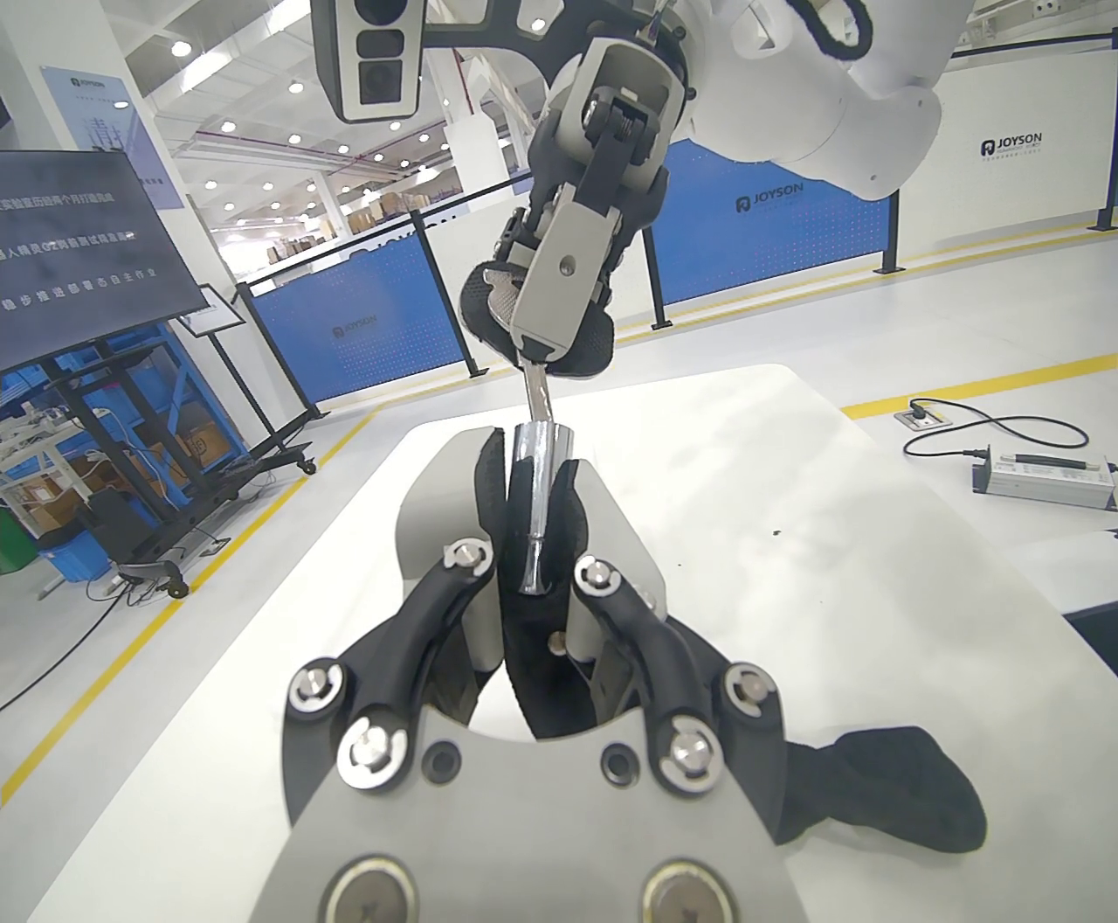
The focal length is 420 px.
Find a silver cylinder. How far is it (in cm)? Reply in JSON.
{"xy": [548, 443], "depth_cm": 12.6}
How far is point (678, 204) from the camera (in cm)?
249.9
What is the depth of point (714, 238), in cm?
257.2
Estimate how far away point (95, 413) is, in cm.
184.0
